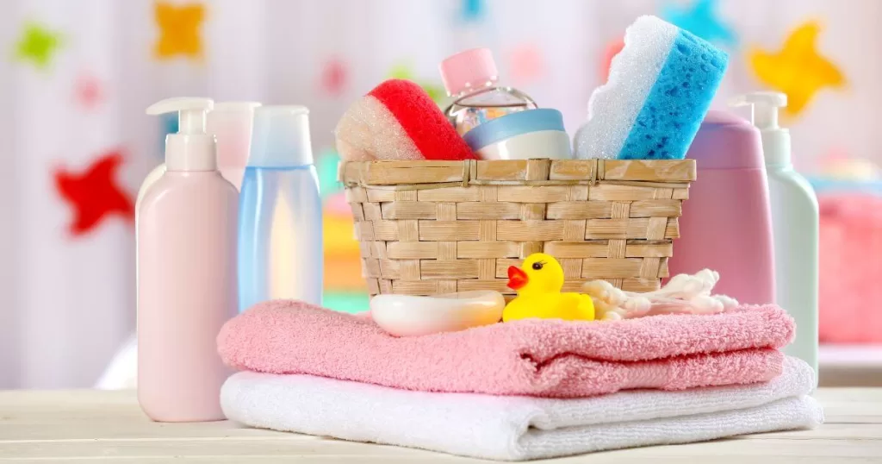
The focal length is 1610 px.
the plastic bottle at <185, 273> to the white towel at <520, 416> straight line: 277 mm
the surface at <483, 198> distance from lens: 990 mm
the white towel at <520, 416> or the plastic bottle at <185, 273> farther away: The plastic bottle
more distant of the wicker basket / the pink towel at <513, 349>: The wicker basket
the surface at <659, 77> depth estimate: 990 mm
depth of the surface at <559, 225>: 995 mm
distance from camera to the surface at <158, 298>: 991 mm
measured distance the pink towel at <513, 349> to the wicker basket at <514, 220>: 190 mm
